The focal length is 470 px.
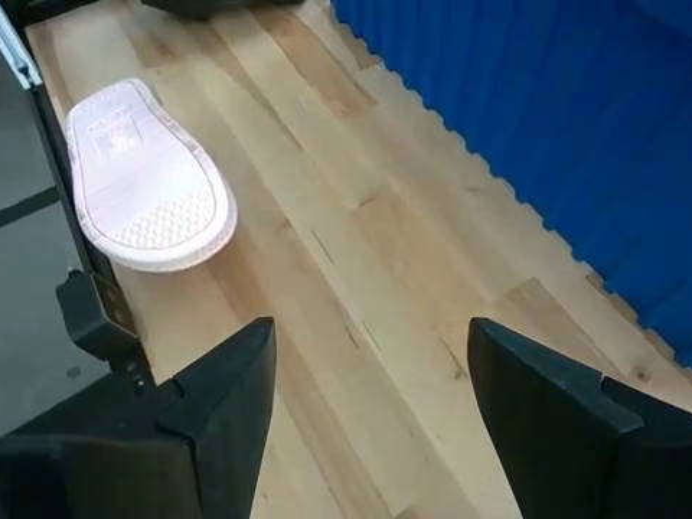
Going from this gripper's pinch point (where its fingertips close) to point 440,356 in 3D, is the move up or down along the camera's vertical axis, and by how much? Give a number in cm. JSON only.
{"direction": "down", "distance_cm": 4.8}

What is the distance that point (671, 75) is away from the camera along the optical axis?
218mm

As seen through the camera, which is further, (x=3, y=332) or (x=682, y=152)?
(x=3, y=332)

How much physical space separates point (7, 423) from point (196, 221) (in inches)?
46.27

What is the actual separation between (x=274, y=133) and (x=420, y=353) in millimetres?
241

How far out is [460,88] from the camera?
0.376 meters

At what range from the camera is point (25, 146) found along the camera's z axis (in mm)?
1563

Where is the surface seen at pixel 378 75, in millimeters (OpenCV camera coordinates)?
(32, -182, 464)

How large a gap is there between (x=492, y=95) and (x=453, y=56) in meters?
0.047

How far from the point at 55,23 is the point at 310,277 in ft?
1.488

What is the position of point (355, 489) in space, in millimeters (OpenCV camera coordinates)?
(6, 140, 285)

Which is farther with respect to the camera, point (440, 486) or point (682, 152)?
point (440, 486)

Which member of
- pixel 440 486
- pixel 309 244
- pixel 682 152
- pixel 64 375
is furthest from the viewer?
pixel 64 375

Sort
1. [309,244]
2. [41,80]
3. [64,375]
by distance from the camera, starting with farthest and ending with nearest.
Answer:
[64,375]
[41,80]
[309,244]

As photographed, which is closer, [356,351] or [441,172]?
[356,351]

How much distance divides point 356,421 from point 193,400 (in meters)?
0.255

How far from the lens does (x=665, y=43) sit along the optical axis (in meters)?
0.212

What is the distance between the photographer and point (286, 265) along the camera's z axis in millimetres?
363

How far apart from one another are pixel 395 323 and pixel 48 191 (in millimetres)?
1515

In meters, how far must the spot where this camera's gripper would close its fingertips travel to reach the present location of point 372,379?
0.218

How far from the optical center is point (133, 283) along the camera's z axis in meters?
0.361

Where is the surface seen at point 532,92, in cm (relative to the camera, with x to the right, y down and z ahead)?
(12.2, -10.9, 30.6)

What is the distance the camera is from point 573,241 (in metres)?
0.352

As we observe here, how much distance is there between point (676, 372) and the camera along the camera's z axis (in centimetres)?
31.1

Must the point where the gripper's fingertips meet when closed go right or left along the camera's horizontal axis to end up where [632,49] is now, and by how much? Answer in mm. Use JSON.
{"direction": "right", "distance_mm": 131}

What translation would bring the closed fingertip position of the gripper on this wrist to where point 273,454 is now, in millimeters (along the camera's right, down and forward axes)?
(-56, 106, 188)

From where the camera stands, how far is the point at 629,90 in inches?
9.52
